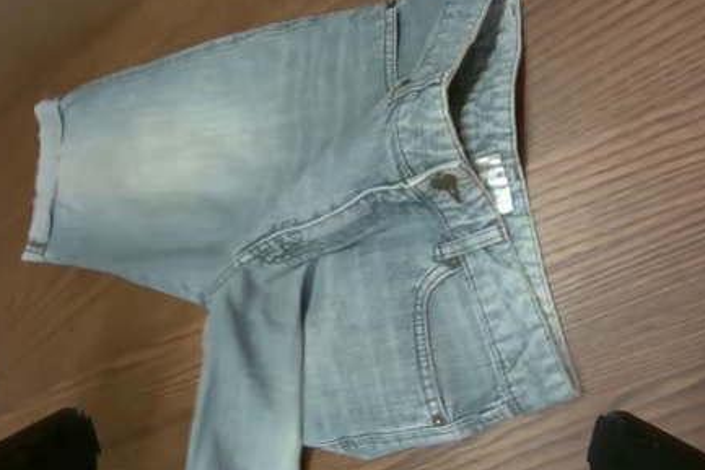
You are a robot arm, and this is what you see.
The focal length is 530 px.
[request] Estimate the left/right move needed to align the gripper with the denim shorts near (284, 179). Use a full sentence.
[reply] Measured left/right from the fingertips, the denim shorts sit 54 mm to the left.
[request] What's the approach-axis offset to the denim shorts from the fingertips? Use a full sentence.
[reply] Ignoring sideways offset, the denim shorts are ahead of the fingertips along the approach axis by 381 mm.
